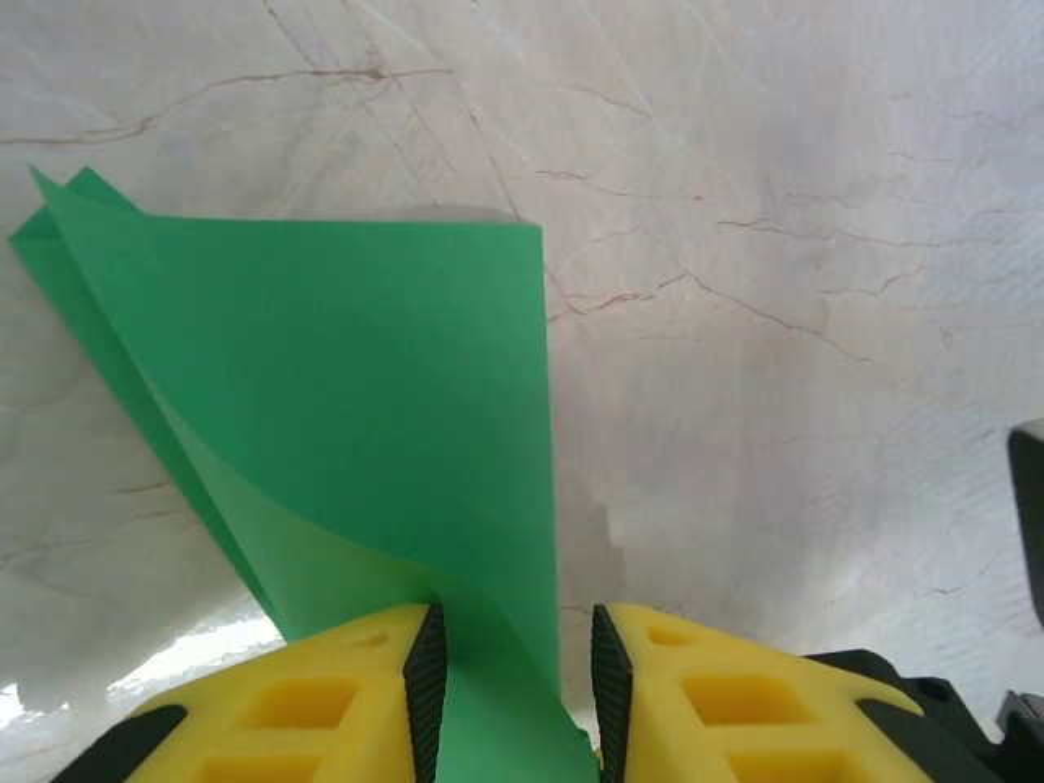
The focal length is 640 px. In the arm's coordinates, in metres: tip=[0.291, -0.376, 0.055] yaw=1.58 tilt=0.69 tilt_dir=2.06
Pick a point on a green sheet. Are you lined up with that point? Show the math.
Green sheet: pixel (335, 382)
Spot straight below the gripper: (411, 561)
Offset right in the picture ~ -0.013 m
Offset up in the picture ~ 0.034 m
Picture right, in the arm's axes = (cos(yaw), sin(yaw)) = (cos(1.58), sin(1.58)) = (-0.009, 1.000)
Picture up, in the arm's axes = (-sin(yaw), cos(yaw)) = (-1.000, -0.009)
Move = offset right * picture right + offset up * picture up = -0.013 * (-0.009, 1.000) + 0.034 * (-1.000, -0.009) = (-0.034, -0.013) m
New position = tip + move = (0.291, -0.376) + (-0.034, -0.013) = (0.257, -0.389) m
Distance to move = sqrt((-0.034)**2 + (-0.013)**2) = 0.036 m
Lined up (within 0.02 m)? 0.036 >= 0.02, so no
